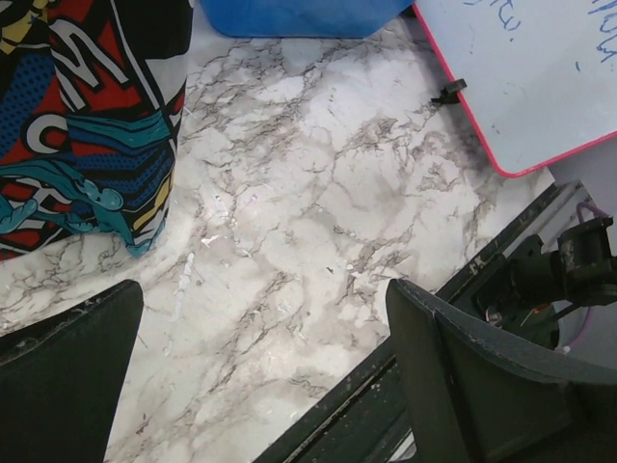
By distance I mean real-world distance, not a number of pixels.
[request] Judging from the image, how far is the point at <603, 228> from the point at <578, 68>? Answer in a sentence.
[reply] The point at <603, 228> and the point at <578, 68> sit about 0.230 metres from each other.
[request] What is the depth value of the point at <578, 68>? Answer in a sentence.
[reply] The point at <578, 68> is at a depth of 0.556 metres.
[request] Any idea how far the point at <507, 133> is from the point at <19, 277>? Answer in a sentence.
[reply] Going straight from the point at <507, 133> to the point at <19, 277> covers 0.582 metres.
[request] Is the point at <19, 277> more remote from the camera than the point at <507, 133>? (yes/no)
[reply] no
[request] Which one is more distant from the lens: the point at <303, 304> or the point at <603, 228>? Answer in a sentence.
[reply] In terms of distance to the camera, between the point at <303, 304> and the point at <603, 228> the larger belongs to the point at <603, 228>.
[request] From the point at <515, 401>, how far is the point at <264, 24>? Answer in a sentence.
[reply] A straight line from the point at <515, 401> to the point at <264, 24> would be 0.464 metres long.
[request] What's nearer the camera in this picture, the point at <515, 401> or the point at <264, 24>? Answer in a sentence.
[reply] Between the point at <515, 401> and the point at <264, 24>, the one that comes first in depth is the point at <515, 401>.
